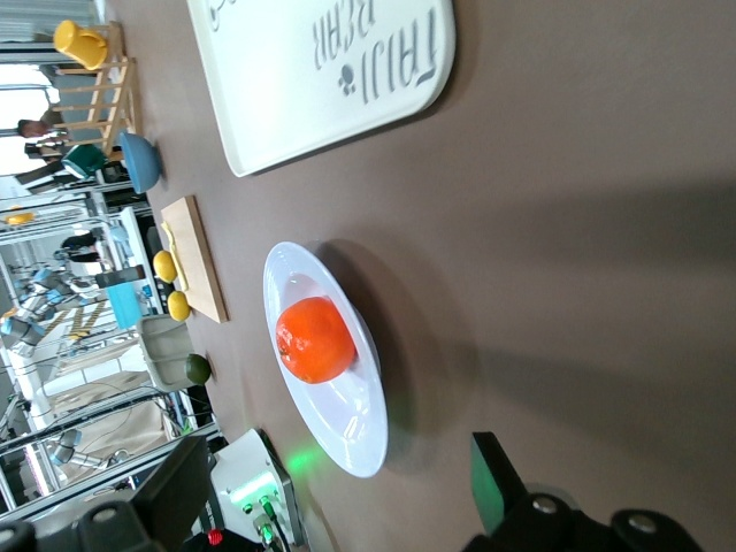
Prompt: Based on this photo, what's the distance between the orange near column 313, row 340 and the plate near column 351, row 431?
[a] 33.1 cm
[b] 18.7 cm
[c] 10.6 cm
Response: c

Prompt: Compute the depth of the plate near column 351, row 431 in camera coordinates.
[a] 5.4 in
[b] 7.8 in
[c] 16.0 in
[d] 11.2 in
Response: c

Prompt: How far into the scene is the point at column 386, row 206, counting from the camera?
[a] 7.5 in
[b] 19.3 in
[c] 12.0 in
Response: c

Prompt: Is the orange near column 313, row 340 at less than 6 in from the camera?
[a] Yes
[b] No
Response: b

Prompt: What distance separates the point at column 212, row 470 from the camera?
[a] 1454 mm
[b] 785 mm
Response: b

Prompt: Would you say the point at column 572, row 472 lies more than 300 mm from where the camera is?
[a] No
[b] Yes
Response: a

